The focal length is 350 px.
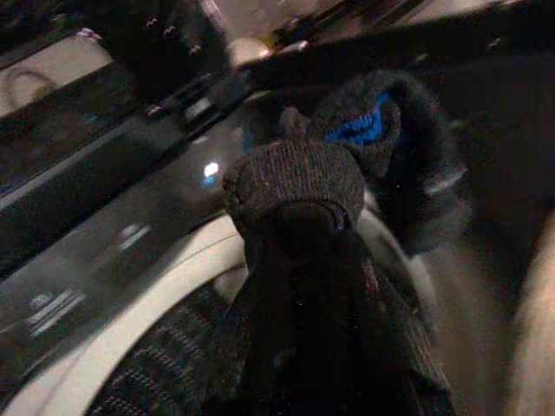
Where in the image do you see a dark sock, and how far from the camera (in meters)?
(381,139), 0.109 meters

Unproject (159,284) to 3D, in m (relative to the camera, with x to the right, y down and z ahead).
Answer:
(-0.159, 0.096, 0.463)

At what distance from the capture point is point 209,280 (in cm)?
53.1

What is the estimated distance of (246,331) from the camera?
0.065 m

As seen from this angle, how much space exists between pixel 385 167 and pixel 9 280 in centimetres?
35.3

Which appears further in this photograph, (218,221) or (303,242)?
(218,221)

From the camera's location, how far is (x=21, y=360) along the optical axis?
0.348m

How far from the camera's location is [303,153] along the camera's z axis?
0.100 metres

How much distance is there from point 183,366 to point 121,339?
109 mm

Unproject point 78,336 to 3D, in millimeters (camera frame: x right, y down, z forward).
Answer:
(-224, 138, 388)

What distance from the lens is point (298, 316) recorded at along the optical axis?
0.224 ft

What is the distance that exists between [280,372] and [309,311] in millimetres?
13

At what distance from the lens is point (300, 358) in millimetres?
65

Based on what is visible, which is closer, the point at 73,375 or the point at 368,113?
the point at 368,113

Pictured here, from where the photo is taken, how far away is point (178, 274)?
0.479m

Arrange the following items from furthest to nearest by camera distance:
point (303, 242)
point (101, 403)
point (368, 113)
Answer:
point (101, 403) → point (368, 113) → point (303, 242)

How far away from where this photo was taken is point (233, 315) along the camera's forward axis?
7.0 cm

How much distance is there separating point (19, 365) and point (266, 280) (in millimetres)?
400
